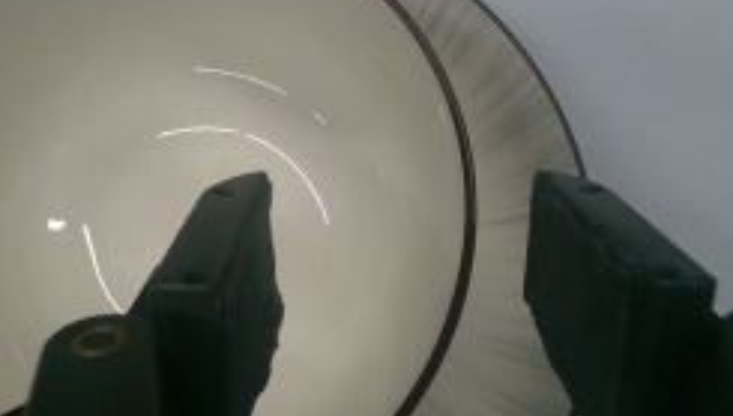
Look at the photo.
Input: Point to a plate.
Output: x=507, y=118
Input: Where in the image can you see the bowl?
Output: x=130, y=208
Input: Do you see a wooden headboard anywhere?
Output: No
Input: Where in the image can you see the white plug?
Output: No white plug visible
